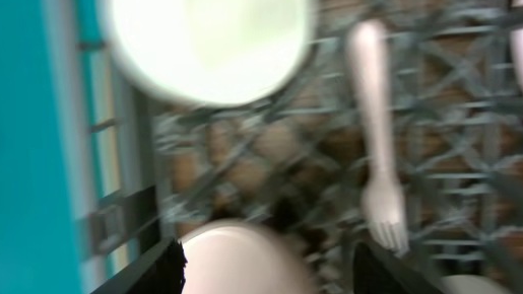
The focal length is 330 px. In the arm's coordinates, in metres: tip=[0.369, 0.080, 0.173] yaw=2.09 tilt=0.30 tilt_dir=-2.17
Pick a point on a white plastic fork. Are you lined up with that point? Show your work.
White plastic fork: at (377, 147)
Where the gripper would land: (297, 144)
Error right in the image ≈ 0.060 m
Error up in the image ≈ 0.002 m
Image right, in the arm's axes = (cos(yaw), sin(yaw)) = (cos(2.09), sin(2.09)) = (-0.496, 0.868)
Image up, in the arm's axes = (-sin(yaw), cos(yaw)) = (-0.868, -0.496)
Move = error right × image right + error up × image up = 0.060 × (-0.496, 0.868) + 0.002 × (-0.868, -0.496) = (-0.031, 0.051) m
New position = tip + move = (0.369, 0.080) + (-0.031, 0.051) = (0.338, 0.131) m
Length of the move = √((-0.031)² + 0.051²) = 0.060 m
Lined up (within 0.02 m)? 0.060 ≥ 0.02, so no
